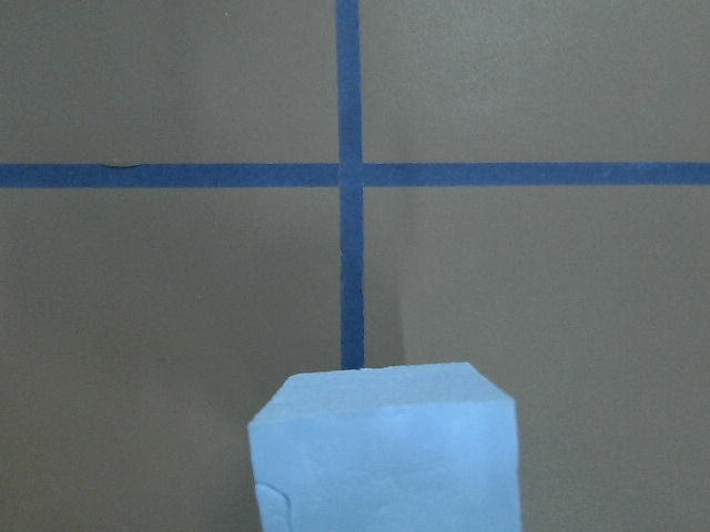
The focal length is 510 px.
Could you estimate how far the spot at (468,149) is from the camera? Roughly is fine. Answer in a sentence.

The spot at (468,149) has a depth from the camera of 22 centimetres.

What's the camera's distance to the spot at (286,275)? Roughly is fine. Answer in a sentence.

The spot at (286,275) appears at a camera distance of 22 centimetres.

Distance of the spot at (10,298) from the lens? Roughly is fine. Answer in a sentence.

The spot at (10,298) lies at roughly 21 centimetres from the camera.

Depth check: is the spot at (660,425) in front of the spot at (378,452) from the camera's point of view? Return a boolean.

False

